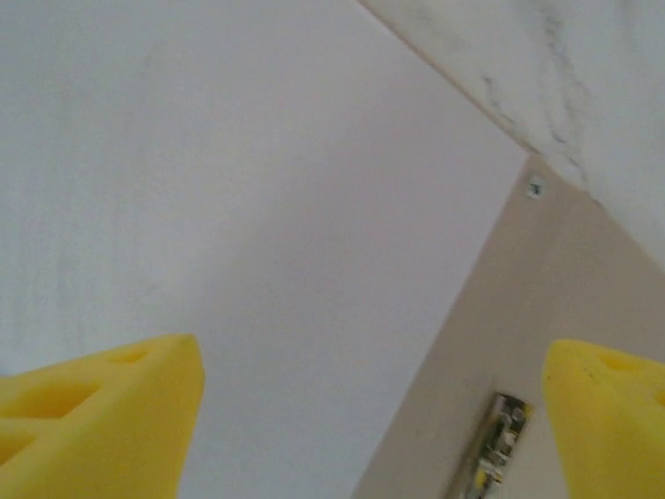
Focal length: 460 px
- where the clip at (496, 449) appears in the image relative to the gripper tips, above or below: below
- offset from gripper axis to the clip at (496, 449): 6.0 centimetres right, then 13.2 centimetres down
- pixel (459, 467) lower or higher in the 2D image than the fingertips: lower
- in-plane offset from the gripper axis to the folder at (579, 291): 10.7 centimetres right, then 7.6 centimetres down
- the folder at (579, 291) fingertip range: 17.8 centimetres
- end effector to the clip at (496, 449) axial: 6.8 centimetres
